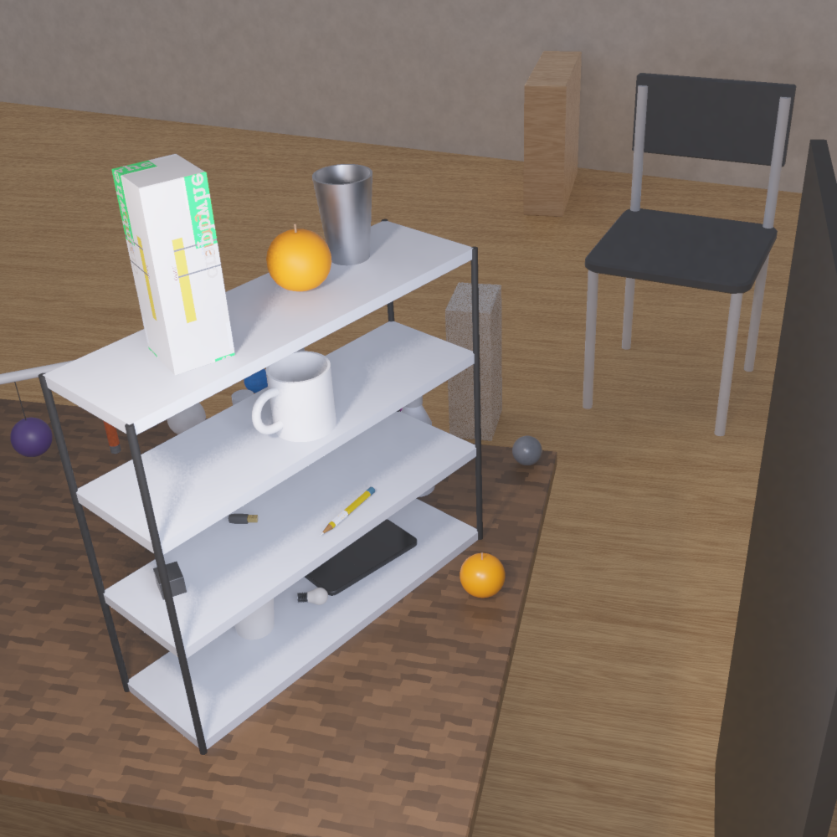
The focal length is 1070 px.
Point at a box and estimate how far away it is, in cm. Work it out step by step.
Location: (175, 261)
Edges: (156, 158), (199, 367)
Size in pixels = sqrt((199 - 156)^2 + (367 - 158)^2) = 213 px
Actual size: about 20.5 cm
Depth = focal length * actual size / size in pixels = 1070 * 20.5 / 213 = 103.0 cm
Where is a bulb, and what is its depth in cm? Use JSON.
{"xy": [314, 596], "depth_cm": 140.6}
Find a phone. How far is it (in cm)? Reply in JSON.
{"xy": [362, 557], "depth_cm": 148.3}
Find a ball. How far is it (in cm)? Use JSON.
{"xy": [256, 381], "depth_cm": 158.5}
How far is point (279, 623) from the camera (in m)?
1.39
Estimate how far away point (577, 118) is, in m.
4.55
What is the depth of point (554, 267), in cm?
392.2
